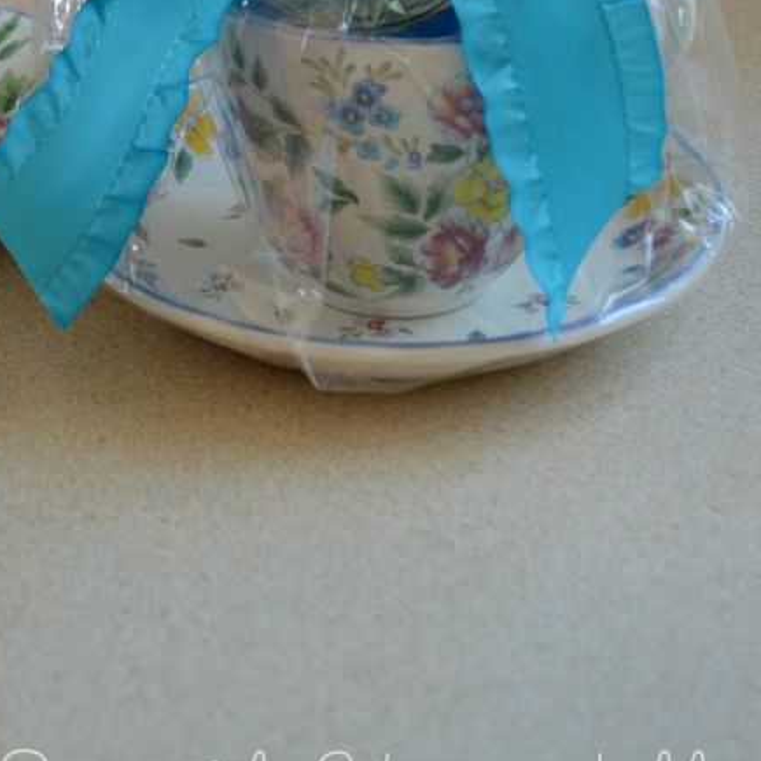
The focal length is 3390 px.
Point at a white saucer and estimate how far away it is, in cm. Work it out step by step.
Location: (375, 350)
Endpoints: (107, 280), (688, 286)
Size in the image = √((688 - 107)² + (286 - 280)²) = 581 px
Physical size ≈ 13.3 cm
Depth = focal length × physical size / size in the image = 3390 × 13.3 / 581 = 77.6 cm
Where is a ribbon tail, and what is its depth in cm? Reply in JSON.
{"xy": [536, 20], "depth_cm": 72.3}
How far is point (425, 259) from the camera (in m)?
0.757
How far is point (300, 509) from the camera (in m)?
0.726
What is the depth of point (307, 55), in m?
0.745
